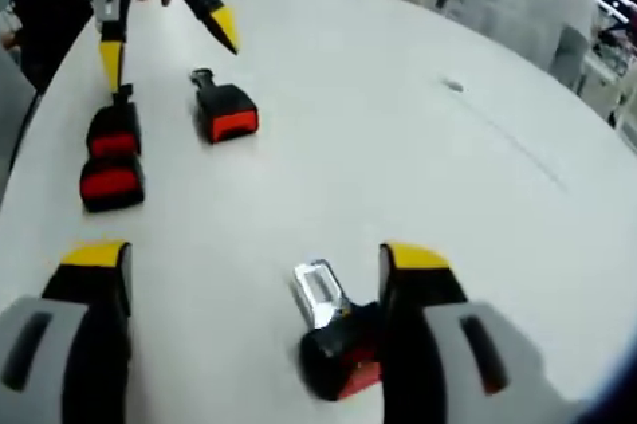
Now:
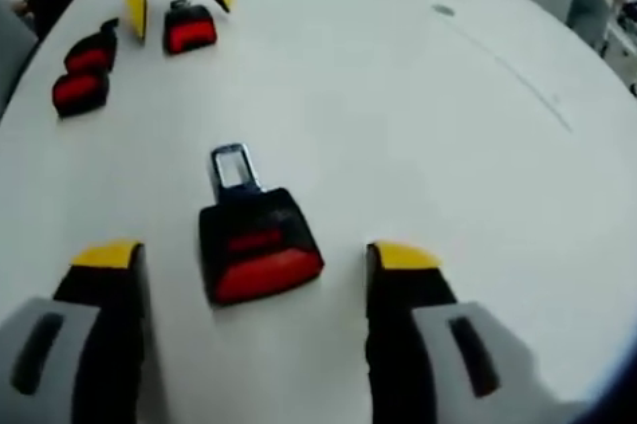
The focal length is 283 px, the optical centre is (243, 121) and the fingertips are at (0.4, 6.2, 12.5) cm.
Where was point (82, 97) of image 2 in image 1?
[117, 192]
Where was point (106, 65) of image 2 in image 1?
[134, 149]
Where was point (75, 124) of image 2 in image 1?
[107, 220]
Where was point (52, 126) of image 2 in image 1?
[76, 216]
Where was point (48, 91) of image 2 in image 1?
[76, 181]
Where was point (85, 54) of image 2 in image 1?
[111, 137]
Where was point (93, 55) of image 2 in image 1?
[122, 140]
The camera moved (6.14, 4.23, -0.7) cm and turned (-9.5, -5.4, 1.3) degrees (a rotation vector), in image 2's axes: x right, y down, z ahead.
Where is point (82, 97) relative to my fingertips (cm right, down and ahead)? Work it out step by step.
Match in image 1: (117, 192)
Lens distortion: too large to triangulate
Estimated depth ≈ 20.6 cm
Right of the camera ≈ -13.3 cm
Down from the camera ≈ -2.0 cm
From the fingertips = (right, down, depth) - fingertips = (-13.3, -2.0, 20.6) - (0.4, 6.2, 12.5) = (-13.7, -8.2, 8.1) cm
Between the fingers? no
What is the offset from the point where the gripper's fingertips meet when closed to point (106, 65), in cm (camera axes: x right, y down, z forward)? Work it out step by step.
Match in image 1: (134, 149)
Lens distortion: too large to triangulate
Estimated depth ≈ 25.0 cm
Right of the camera ≈ -13.4 cm
Down from the camera ≈ -5.6 cm
From the fingertips = (right, down, depth) - fingertips = (-13.4, -5.6, 25.0) - (0.4, 6.2, 12.5) = (-13.8, -11.8, 12.5) cm
Between the fingers? no
